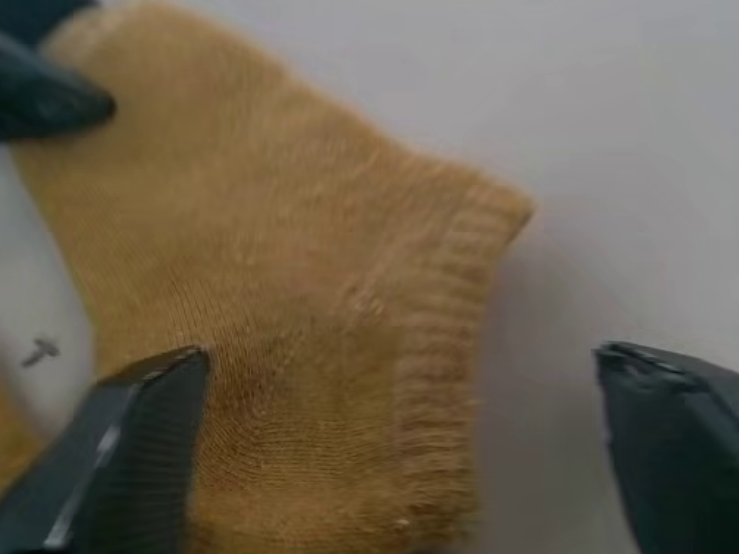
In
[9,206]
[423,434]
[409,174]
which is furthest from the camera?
[9,206]

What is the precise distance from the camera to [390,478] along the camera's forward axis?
91mm

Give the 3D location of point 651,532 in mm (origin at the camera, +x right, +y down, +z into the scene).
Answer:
(38, 35, 78)

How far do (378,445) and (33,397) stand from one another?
0.275 feet

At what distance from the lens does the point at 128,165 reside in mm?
140

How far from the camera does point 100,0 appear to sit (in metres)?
0.196

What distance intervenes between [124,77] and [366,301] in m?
0.100

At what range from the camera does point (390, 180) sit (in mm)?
118

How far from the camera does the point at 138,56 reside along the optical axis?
15.6 centimetres

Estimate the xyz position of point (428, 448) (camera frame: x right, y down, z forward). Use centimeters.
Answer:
(0.9, 2.7, 9.2)

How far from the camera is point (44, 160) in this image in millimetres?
154

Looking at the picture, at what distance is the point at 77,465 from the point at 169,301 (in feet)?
0.196

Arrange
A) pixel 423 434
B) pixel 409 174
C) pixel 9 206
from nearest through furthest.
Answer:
pixel 423 434
pixel 409 174
pixel 9 206

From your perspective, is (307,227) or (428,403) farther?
(307,227)

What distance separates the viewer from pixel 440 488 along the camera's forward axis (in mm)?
88

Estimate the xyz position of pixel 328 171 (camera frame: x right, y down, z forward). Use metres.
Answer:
(-0.009, -0.022, 0.123)

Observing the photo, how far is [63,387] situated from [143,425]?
0.070m

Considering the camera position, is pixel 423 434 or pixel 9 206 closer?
pixel 423 434

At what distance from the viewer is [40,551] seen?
0.054 metres

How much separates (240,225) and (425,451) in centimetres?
6.2

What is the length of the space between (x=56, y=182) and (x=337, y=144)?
7.8 cm

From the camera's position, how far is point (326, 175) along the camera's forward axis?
12.3 cm

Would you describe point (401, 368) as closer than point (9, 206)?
Yes
